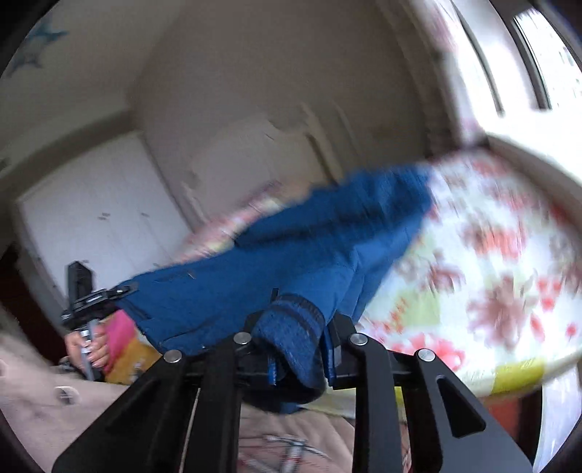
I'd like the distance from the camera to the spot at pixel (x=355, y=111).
112.7 centimetres.
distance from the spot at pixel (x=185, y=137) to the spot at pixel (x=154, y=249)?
119.2 centimetres.
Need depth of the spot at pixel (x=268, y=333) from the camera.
8.1 centimetres.
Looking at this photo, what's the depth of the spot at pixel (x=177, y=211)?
231.5 centimetres.
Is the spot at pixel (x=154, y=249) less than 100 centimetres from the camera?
No.
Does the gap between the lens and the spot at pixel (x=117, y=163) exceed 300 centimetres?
No.
